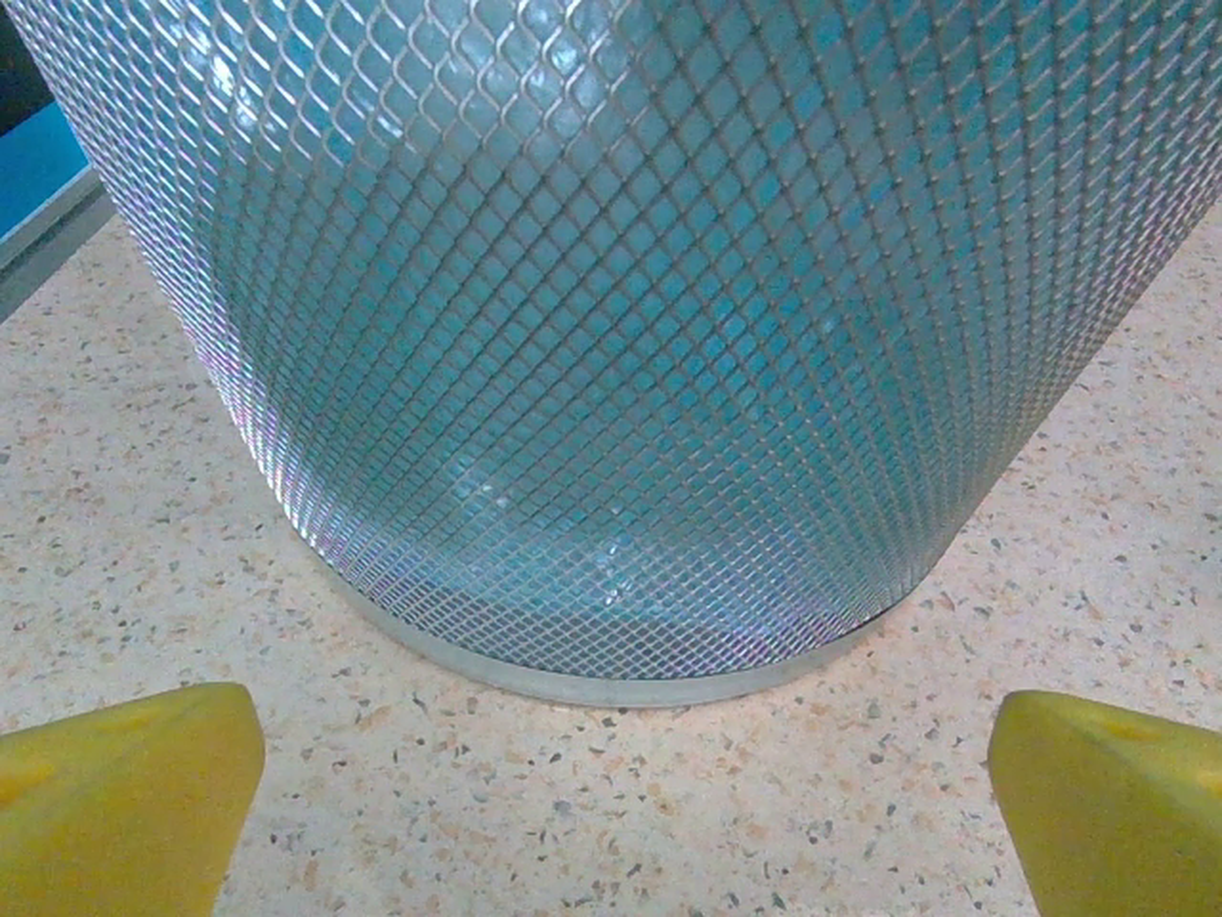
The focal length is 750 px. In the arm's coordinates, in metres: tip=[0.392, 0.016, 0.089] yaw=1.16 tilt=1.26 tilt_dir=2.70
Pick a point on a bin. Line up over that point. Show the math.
Bin: at (611, 287)
Going straight down, the gripper lands at: (594, 902)
Error right in the image ≈ -0.005 m (measured parallel to the ground, though from here the point appears right of the landing spot)
Error up in the image ≈ 0.033 m
Image right, in the arm's axes = (cos(yaw), sin(yaw)) = (cos(1.16), sin(1.16)) = (0.399, 0.917)
Image up, in the arm's axes = (-sin(yaw), cos(yaw)) = (-0.917, 0.399)
Move = error right × image right + error up × image up = -0.005 × (0.399, 0.917) + 0.033 × (-0.917, 0.399) = (-0.032, 0.009) m
Goal = tip + move = (0.392, 0.016) + (-0.032, 0.009) = (0.360, 0.025) m
Length of the move = √((-0.032)² + 0.009²) = 0.033 m
Already lined up (within 0.02 m)? 0.033 ≥ 0.02, so no
